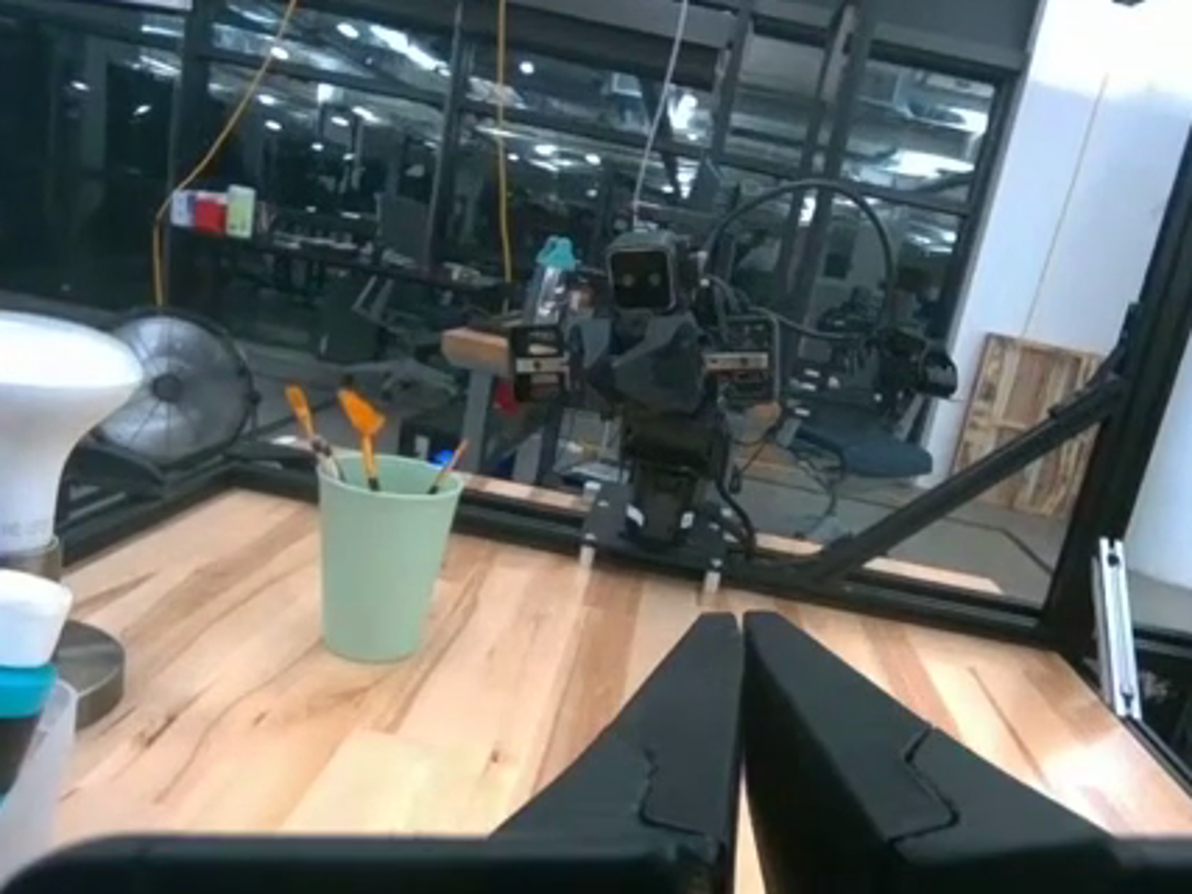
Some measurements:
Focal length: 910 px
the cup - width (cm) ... 6.6
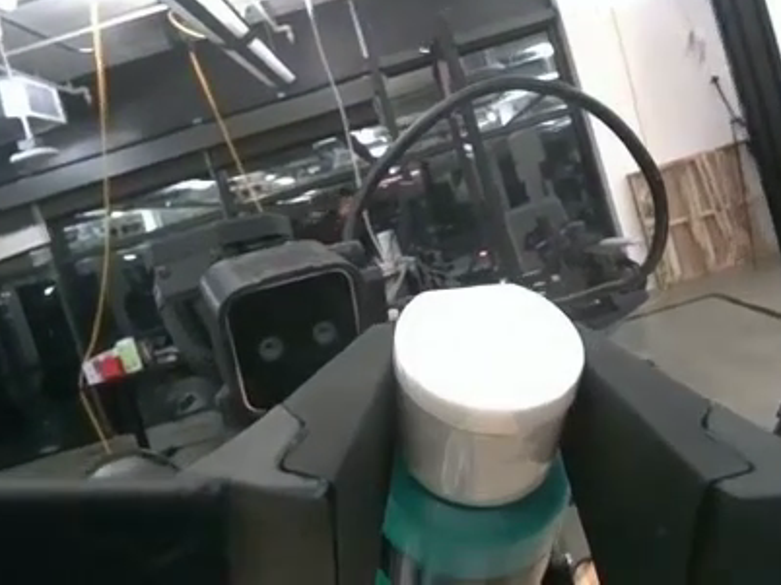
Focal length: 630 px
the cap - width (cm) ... 2.3
